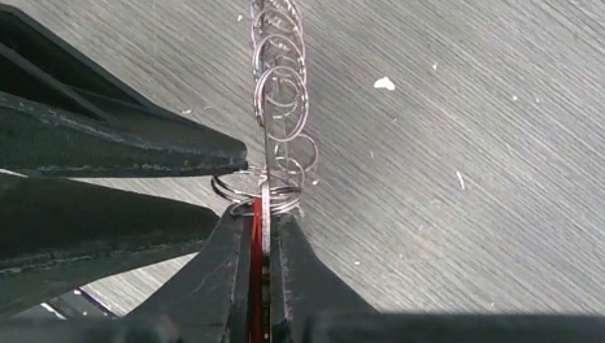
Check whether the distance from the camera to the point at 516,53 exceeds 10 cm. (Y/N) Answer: Y
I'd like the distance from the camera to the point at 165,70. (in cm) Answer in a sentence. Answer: Seen from the camera, the point at 165,70 lies at a depth of 29.3 cm.
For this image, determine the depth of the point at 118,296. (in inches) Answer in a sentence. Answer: Along the camera's viewing axis, the point at 118,296 is 12.2 in out.
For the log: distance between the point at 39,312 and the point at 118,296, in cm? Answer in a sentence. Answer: The point at 39,312 and the point at 118,296 sit about 4.5 cm from each other.
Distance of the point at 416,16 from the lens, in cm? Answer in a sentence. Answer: The camera sees the point at 416,16 at a depth of 28.9 cm.
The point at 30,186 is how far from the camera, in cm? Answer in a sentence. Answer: In this image, the depth of the point at 30,186 is roughly 14.6 cm.
